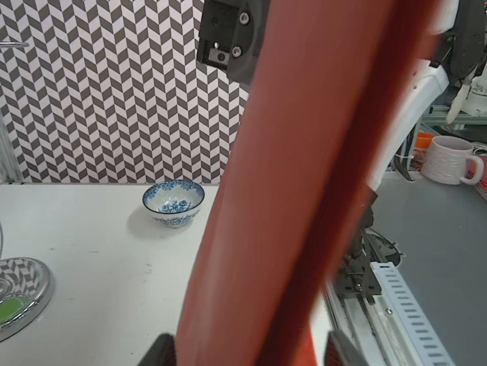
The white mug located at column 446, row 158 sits 718 millimeters from the camera.
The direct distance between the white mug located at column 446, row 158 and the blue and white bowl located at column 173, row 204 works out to 621 millimeters.
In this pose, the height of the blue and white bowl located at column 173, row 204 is 53 millimeters.
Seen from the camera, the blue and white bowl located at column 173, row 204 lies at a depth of 632 millimeters.
